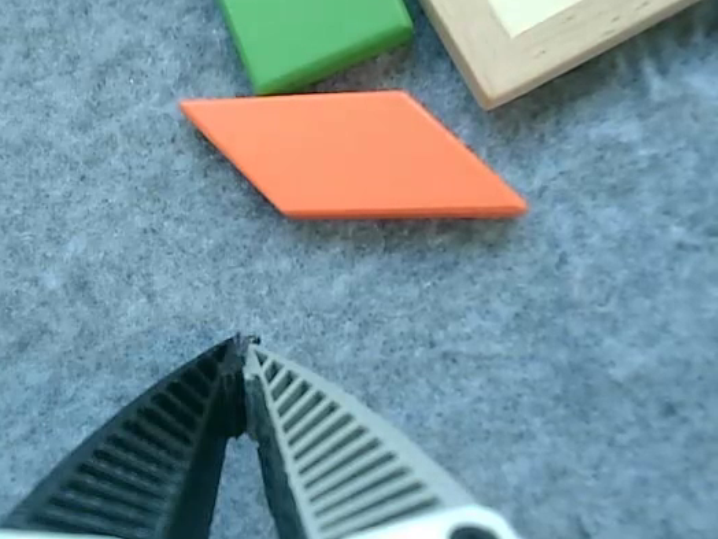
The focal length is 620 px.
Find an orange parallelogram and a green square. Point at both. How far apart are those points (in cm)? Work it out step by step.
Orange parallelogram: pixel (351, 154), depth ≈ 12.5 cm
Green square: pixel (311, 2), depth ≈ 12.7 cm
Offset in the image plane ≈ 3.3 cm
Depth offset = 12.7 - 12.5 = 0.2 cm
Total distance = sqrt(offset in the image plane^2 + depth offset^2) = sqrt(3.3^2 + 0.2^2) = 3.3 cm
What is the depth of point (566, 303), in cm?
12.5
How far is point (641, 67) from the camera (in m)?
0.125
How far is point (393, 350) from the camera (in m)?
0.131
